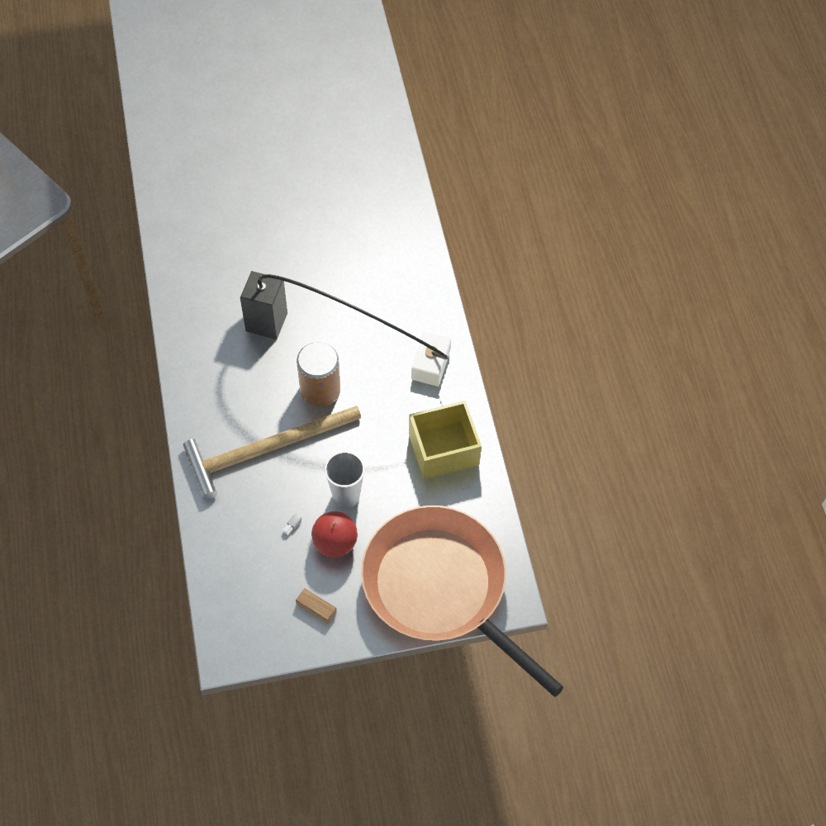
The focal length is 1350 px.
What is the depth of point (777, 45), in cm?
391.0
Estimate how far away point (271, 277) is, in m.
2.314
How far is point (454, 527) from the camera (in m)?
2.304
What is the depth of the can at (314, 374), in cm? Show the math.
Physical span ≈ 7.2 cm
Opposite edges: (298, 375), (339, 373)
Span in the image = √((339 - 298)² + (375 - 373)²) = 41 px
Depth = focal length × physical span / span in the image = 1350 × 7.2 / 41 = 237.1 cm
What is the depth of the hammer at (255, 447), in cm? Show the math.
Physical span ≈ 31.1 cm
Opposite edges: (192, 472), (358, 408)
Span in the image = √((358 - 192)² + (472 - 408)²) = 178 px
Depth = focal length × physical span / span in the image = 1350 × 31.1 / 178 = 235.9 cm
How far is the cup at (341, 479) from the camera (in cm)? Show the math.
Physical span ≈ 6.1 cm
Opposite edges: (327, 479), (363, 479)
Span in the image = 363 - 327 = 36 px
Depth = focal length × physical span / span in the image = 1350 × 6.1 / 36 = 228.8 cm
